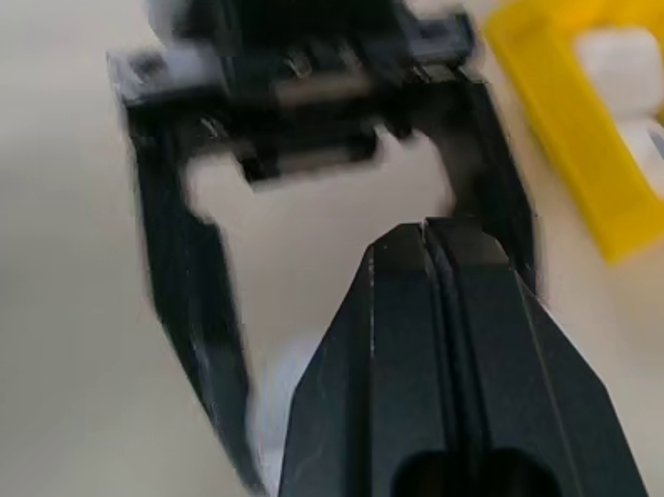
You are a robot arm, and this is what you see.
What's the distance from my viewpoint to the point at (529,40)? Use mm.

About 270 mm

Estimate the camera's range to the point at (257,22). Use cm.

About 12.9 cm

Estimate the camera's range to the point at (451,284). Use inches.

About 2.9 in

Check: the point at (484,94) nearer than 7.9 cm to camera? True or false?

False

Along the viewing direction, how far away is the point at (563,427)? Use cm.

About 6.0 cm

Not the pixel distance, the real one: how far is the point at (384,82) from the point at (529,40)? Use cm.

About 15.5 cm

